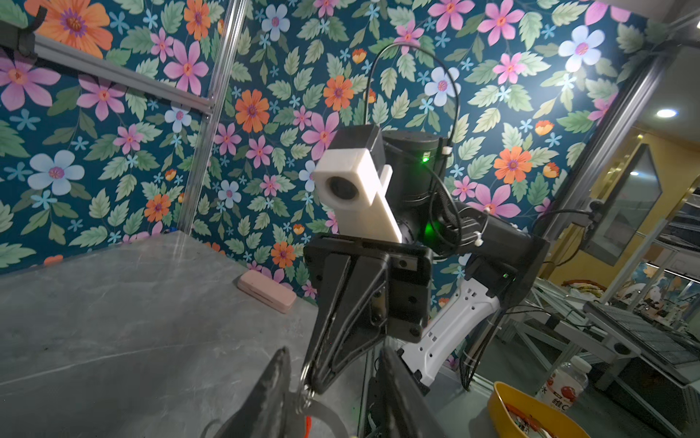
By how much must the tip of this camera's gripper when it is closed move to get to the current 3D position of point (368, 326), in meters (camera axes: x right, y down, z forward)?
(0.025, 0.022, 0.089)

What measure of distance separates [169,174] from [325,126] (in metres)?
0.493

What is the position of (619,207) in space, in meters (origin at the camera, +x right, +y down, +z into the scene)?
(0.580, -0.027, 0.499)

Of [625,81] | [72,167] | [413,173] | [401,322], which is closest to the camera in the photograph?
[401,322]

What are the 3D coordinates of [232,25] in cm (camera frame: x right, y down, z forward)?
(-30.3, -53.9, 71.7)

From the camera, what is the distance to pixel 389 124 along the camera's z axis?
2.256 ft

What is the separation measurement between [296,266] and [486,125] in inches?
26.61

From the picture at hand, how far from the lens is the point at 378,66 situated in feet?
2.190

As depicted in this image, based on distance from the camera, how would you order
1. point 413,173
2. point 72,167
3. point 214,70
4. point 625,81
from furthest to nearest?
point 214,70 > point 625,81 > point 72,167 > point 413,173

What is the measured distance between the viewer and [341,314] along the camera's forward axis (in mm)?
154

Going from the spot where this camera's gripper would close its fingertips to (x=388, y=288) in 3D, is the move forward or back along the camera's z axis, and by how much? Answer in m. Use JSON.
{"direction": "forward", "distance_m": 0.086}

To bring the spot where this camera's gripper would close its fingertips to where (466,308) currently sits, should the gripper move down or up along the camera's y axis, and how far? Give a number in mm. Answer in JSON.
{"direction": "down", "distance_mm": 96}

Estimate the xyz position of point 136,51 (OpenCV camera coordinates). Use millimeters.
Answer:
(-436, -351, 537)

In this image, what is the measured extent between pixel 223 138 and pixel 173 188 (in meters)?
0.218

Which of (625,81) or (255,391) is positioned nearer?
(255,391)

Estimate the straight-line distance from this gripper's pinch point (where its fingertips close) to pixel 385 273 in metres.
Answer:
0.087

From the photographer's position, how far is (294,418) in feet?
0.267

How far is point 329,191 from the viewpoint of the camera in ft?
0.512

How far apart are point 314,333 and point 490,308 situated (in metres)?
0.407

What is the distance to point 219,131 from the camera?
80.5 centimetres

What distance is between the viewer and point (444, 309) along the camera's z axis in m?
0.470

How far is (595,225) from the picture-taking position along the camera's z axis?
0.483m

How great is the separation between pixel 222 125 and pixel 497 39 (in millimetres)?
800

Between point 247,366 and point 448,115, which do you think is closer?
point 247,366

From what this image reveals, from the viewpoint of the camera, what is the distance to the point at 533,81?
59.9cm

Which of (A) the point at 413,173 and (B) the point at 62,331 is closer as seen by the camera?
(A) the point at 413,173

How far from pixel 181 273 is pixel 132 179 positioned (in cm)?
26.6
